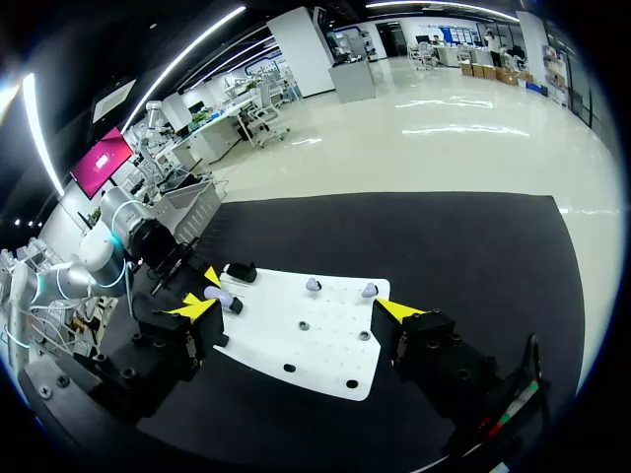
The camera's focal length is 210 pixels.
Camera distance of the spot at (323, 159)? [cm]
Approximately 214.3 cm.

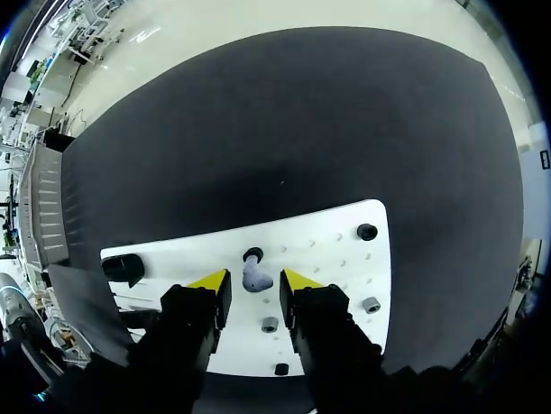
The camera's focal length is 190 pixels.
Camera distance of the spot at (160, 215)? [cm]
Approximately 14.8 cm.

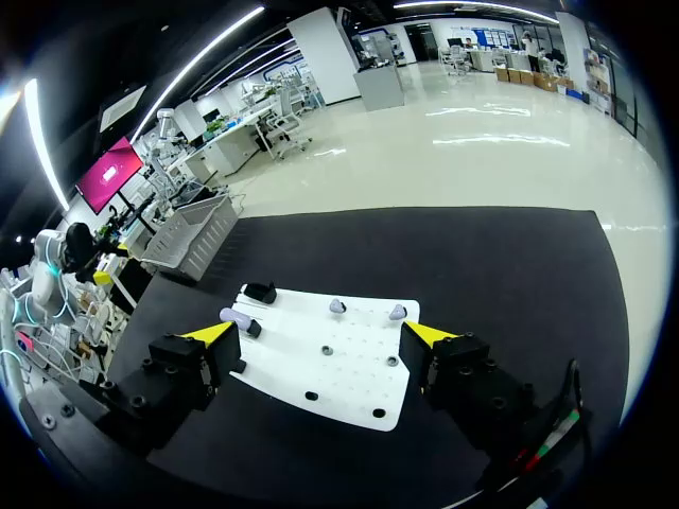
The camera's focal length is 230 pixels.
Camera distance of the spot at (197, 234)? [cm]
Approximately 45.6 cm.

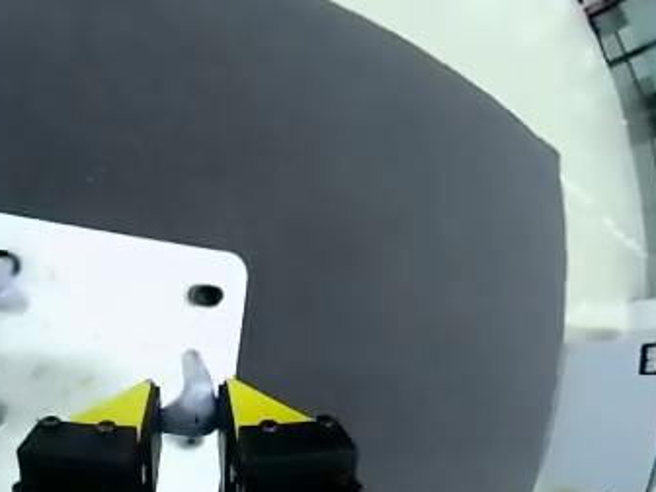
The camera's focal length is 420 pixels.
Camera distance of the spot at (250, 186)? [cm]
Approximately 19.1 cm.

